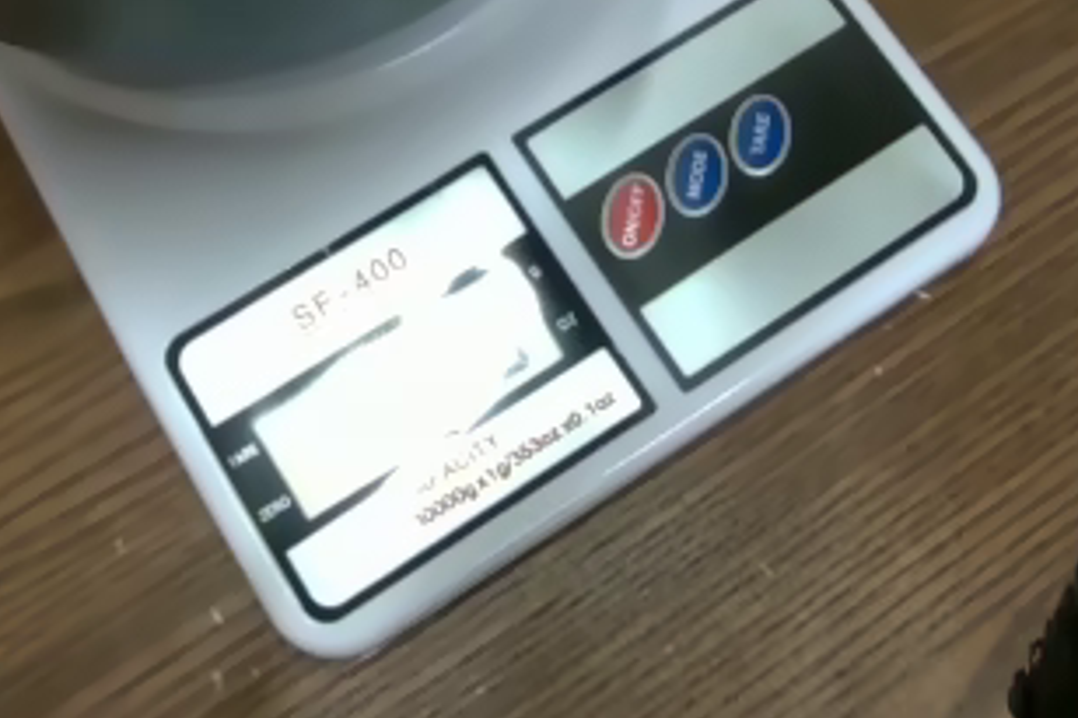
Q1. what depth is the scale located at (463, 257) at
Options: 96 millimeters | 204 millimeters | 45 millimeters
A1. 204 millimeters

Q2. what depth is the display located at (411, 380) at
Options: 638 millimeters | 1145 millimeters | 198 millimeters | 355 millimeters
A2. 198 millimeters

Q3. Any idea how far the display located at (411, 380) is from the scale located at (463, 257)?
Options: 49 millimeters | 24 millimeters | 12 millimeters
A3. 24 millimeters

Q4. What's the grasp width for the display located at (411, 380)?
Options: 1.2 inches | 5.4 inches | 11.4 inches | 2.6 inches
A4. 2.6 inches

